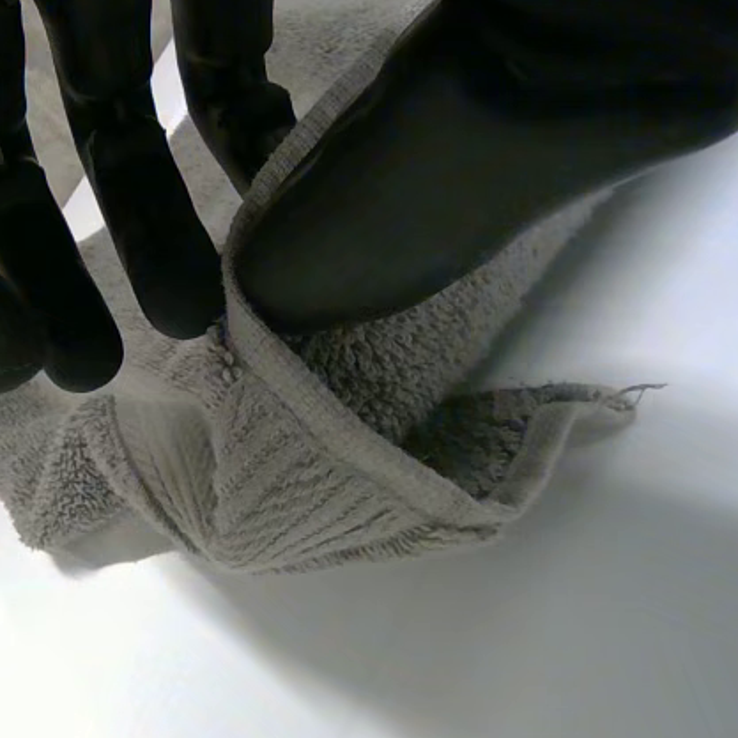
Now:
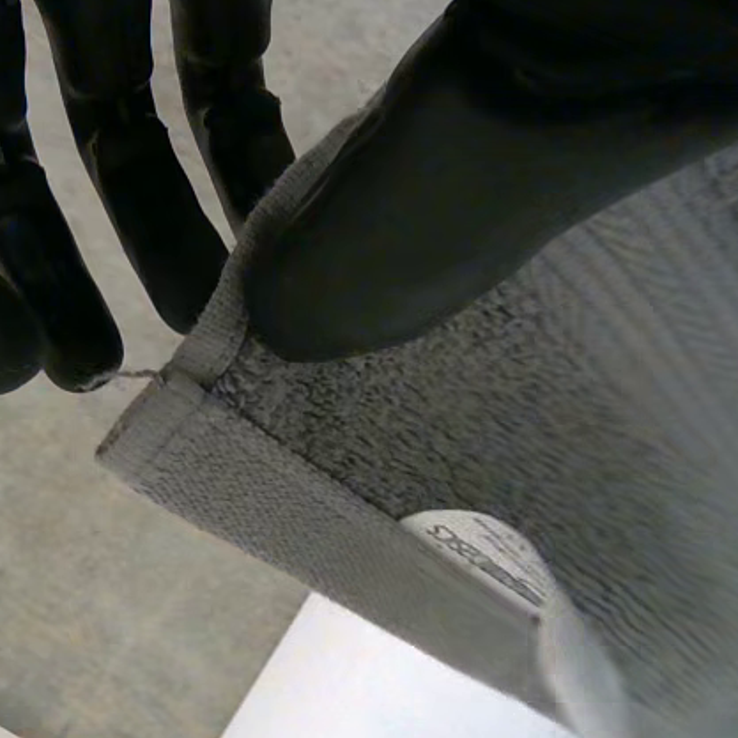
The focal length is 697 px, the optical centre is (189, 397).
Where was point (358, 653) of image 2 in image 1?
out of view
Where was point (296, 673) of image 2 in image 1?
out of view
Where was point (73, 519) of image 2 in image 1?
out of view
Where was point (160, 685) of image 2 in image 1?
out of view
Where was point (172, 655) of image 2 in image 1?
out of view
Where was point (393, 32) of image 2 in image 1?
out of view
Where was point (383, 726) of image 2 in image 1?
out of view
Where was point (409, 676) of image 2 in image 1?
out of view
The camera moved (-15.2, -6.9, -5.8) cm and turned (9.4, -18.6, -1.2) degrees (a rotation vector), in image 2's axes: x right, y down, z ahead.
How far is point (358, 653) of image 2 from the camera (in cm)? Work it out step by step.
In image 1: out of view, so can't triangulate
Estimated depth ≈ 56.4 cm
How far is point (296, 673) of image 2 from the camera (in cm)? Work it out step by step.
In image 1: out of view, so can't triangulate
Estimated depth ≈ 63.4 cm
